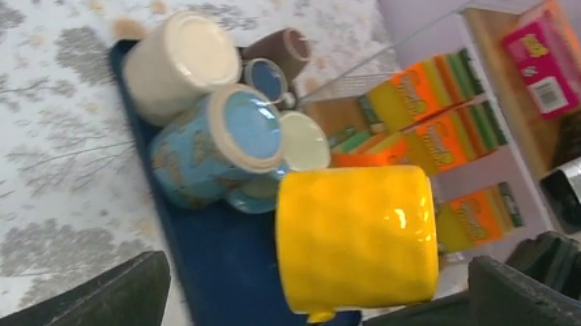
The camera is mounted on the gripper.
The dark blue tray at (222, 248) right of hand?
no
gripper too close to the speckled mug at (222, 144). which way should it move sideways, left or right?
right
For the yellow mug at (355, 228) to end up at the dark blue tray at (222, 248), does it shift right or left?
left
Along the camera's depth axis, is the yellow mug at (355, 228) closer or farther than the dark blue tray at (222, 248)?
closer
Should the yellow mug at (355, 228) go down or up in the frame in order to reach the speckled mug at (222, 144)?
up
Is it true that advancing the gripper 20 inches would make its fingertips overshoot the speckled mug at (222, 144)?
yes
